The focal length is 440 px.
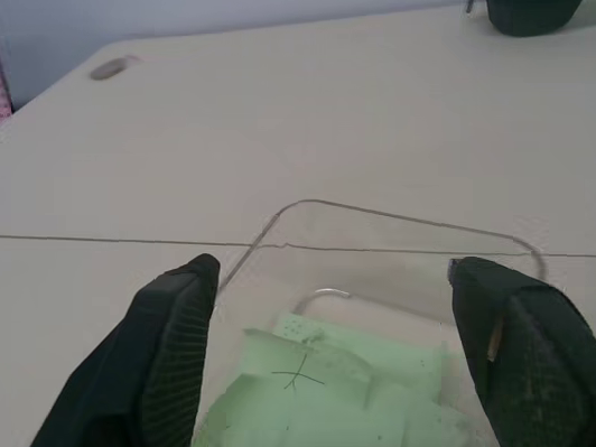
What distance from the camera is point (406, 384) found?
0.583 feet

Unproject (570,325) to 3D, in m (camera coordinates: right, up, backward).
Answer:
(0.041, -0.015, -0.065)

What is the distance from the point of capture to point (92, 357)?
0.208ft

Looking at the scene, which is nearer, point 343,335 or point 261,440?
point 261,440

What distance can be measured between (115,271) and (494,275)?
0.263m

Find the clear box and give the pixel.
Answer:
(388, 225)

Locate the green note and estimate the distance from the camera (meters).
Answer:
(326, 418), 0.164 meters

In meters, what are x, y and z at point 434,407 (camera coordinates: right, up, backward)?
(0.051, -0.069, -0.163)

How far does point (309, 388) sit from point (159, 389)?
0.404 ft

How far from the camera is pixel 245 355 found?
191 mm

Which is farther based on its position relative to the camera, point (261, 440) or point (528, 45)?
point (528, 45)

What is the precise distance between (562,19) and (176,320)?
0.499 meters

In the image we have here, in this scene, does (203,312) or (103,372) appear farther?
(203,312)

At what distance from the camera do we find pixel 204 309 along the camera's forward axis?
8.7 centimetres

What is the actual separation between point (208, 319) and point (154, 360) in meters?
0.030

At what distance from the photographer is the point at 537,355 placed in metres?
0.064

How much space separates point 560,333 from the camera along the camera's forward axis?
0.064 metres

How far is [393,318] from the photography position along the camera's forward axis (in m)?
0.225

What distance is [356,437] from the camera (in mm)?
157
